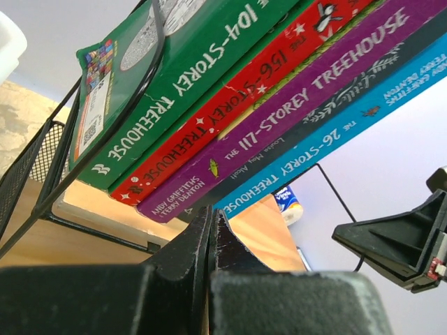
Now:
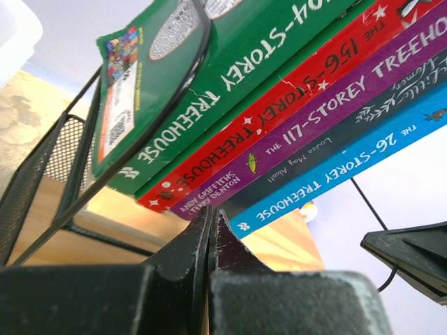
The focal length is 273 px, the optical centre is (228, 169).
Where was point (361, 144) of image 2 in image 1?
[309, 139]
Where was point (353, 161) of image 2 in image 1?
[304, 155]
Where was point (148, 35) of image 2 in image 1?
[121, 48]
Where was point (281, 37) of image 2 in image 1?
[219, 50]
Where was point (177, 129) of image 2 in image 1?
[140, 129]
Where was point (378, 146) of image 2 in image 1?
[324, 140]
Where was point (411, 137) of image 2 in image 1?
[353, 132]
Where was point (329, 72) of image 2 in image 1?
[265, 78]
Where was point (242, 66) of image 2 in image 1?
[190, 75]
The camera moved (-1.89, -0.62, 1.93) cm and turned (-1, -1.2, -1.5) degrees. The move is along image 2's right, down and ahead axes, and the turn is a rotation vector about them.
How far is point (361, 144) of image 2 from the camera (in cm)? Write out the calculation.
In image 1: (309, 139)
Lens distortion: small
Corrected for the turn = (309, 139) rotated by (1, 1.2, 1.5) degrees = (316, 136)
Shift in x = 316 - 361 = -45 px
Pixels from centre = 316 - 228 = 88 px
Depth = (focal length × move right - pixels from centre × move ahead) / shift = (273 × (-1.89) - 88 × 1.93) / (-45) = (-515.97 - 169.84) / (-45) = -685.81 / (-45) = 15.2 cm
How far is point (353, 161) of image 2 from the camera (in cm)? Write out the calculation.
In image 1: (304, 155)
Lens distortion: small
Corrected for the turn = (304, 155) rotated by (1, 1.2, 1.5) degrees = (311, 152)
Shift in x = 311 - 353 = -42 px
Pixels from centre = 311 - 228 = 83 px
Depth = (focal length × move right - pixels from centre × move ahead) / shift = (273 × (-1.89) - 83 × 1.93) / (-42) = (-515.97 - 160.19) / (-42) = -676.16 / (-42) = 16.1 cm
